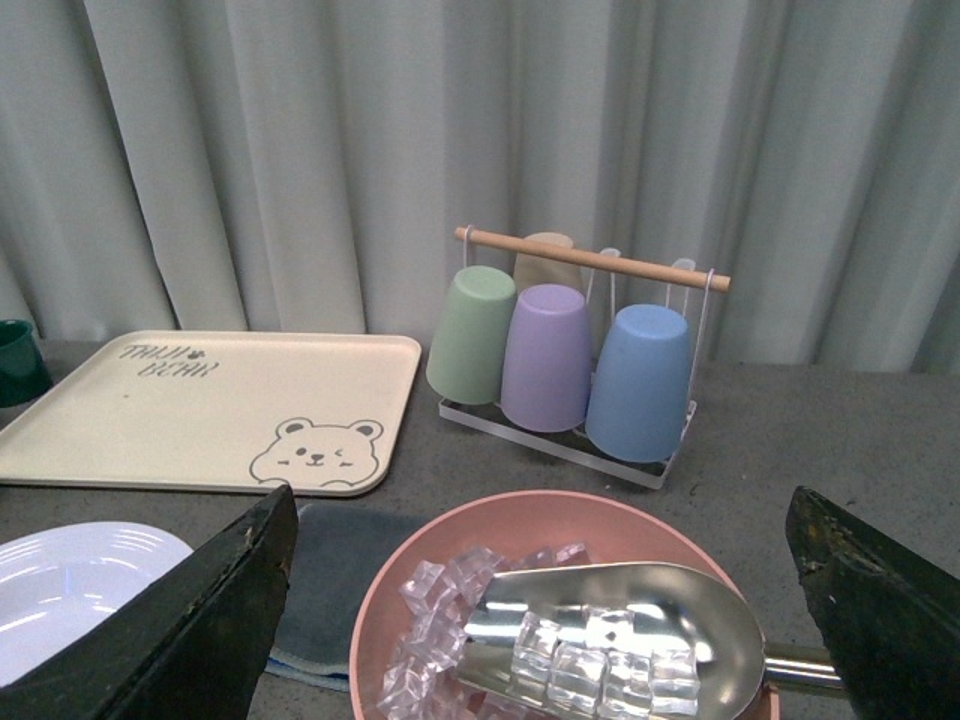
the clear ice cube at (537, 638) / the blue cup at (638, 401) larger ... the blue cup
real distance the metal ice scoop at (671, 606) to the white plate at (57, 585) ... 16 in
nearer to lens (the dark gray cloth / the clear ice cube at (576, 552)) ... the clear ice cube
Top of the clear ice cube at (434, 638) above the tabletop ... 3 in
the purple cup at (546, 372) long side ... 5 in
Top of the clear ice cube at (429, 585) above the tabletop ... 3 in
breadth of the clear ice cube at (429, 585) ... 1 in
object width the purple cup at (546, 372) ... 3 in
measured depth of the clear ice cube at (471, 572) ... 13 in
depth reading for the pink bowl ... 15 in
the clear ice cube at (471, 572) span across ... 1 in
